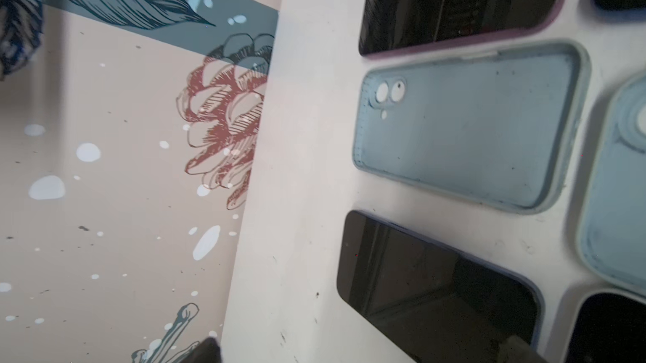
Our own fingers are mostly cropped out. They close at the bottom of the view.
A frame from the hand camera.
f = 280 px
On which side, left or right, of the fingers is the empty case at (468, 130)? Looks like right.
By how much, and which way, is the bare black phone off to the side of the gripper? Probably 44 mm right.
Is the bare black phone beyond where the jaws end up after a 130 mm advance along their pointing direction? No.
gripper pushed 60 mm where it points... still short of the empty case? Yes.
